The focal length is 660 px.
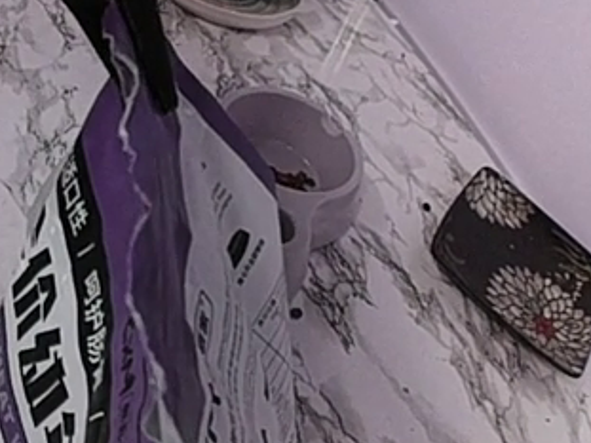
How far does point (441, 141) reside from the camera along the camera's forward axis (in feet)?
2.474

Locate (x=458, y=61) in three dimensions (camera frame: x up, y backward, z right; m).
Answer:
(0.218, -0.868, 0.227)

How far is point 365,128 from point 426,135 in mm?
85

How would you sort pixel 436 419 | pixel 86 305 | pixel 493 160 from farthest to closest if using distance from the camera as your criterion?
pixel 493 160 > pixel 436 419 > pixel 86 305

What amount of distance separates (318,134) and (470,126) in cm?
30.2

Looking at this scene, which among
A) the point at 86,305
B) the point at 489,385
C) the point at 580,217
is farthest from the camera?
the point at 580,217

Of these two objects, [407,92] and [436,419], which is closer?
[436,419]

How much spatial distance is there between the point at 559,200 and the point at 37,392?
0.689m

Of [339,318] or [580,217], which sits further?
[580,217]

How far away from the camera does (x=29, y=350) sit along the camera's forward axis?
187 mm

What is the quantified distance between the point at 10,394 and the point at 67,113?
1.335 feet

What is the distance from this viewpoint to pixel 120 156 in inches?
6.56

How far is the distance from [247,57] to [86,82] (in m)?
0.197

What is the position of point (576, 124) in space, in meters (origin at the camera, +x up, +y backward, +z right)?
(0.115, -0.715, 0.329)

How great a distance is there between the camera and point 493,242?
652 millimetres

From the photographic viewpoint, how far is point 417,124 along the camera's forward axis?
75.6 centimetres

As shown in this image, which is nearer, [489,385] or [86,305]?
[86,305]

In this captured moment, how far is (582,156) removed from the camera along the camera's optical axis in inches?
27.93

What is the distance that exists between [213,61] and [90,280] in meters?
0.550

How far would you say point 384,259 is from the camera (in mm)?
585

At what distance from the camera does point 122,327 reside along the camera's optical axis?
149 mm

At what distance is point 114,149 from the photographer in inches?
6.72

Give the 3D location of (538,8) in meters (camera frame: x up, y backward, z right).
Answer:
(0.261, -0.747, 0.305)
